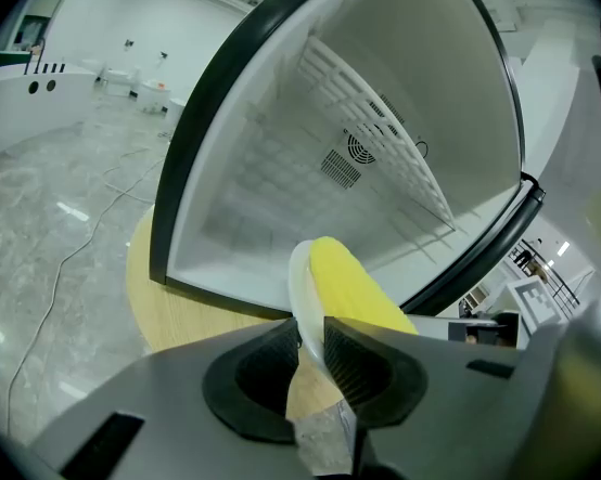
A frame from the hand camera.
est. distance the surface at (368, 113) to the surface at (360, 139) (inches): 4.5
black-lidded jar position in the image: Black-lidded jar not visible
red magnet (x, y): Not in this picture
